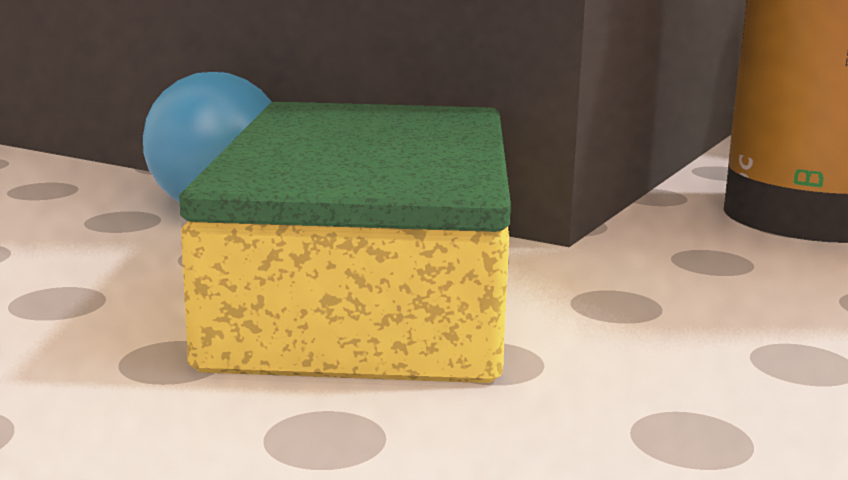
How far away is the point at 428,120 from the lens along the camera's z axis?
281 mm

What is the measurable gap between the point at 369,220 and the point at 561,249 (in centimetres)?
10.9

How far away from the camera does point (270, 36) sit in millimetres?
339

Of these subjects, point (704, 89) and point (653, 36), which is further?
point (704, 89)

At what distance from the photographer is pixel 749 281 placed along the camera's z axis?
28.2cm

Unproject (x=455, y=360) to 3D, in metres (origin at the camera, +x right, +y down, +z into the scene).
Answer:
(0.006, 0.024, 0.216)

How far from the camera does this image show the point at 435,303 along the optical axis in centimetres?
21.2

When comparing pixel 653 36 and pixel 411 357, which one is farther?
pixel 653 36

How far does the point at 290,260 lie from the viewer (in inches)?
8.30

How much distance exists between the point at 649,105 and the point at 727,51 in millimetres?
98

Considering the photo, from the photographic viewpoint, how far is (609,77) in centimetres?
31.2

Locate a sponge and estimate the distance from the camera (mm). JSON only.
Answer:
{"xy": [351, 245], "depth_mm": 209}

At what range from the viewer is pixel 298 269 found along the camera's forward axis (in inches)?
8.32

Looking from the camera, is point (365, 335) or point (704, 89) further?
point (704, 89)

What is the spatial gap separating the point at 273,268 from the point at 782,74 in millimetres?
174

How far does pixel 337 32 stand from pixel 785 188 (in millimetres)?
142

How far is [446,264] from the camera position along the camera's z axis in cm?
21.0

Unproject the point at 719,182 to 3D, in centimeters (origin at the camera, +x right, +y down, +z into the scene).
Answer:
(10.5, -2.0, 38.1)
